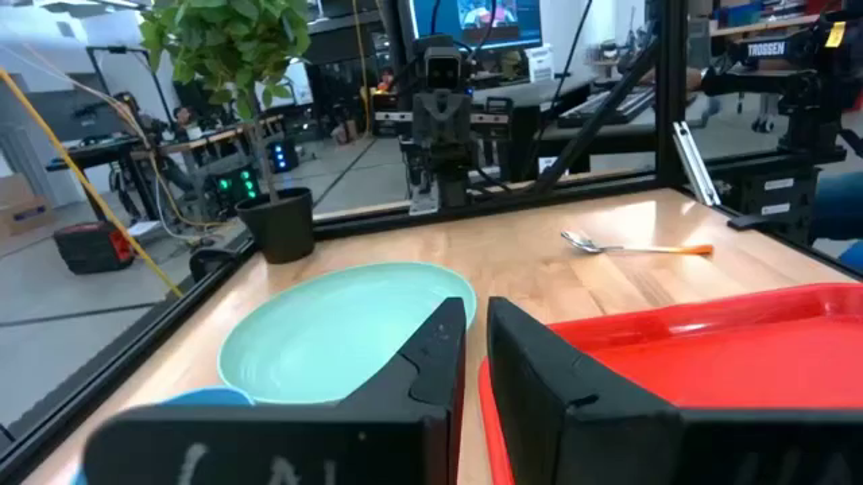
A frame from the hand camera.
(1) How far should the hand move laterally to line up with the plate at x=337, y=330 in mm? Roughly is fine.
Solution: Left by 116 mm
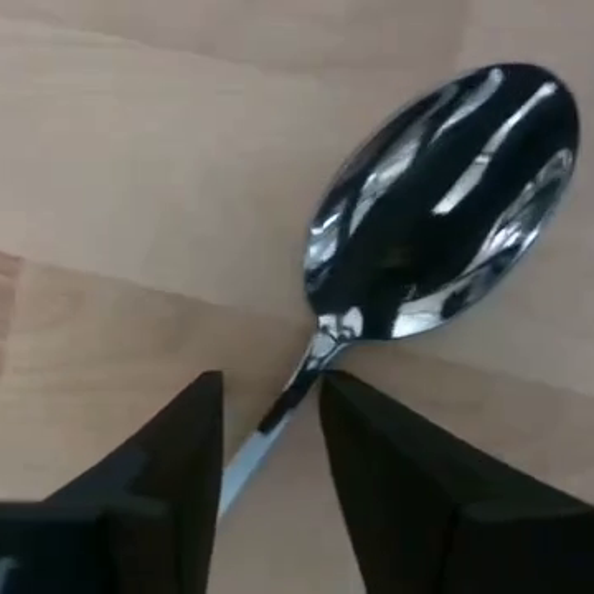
(2) How far should the hand move laterally to line up with the bowl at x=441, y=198 in mm? Roughly is fine.
Solution: Right by 29 mm
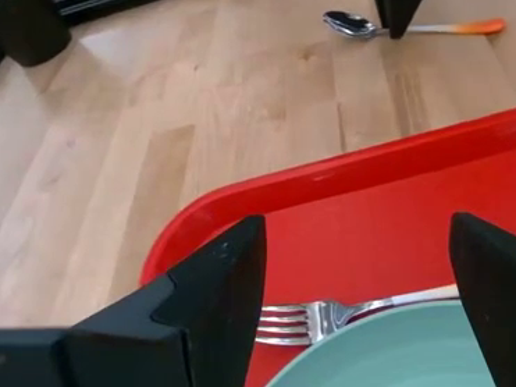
(3) How far should the hand move laterally to line up with the spoon at x=438, y=28 in mm? Roughly is fine.
Solution: Right by 105 mm
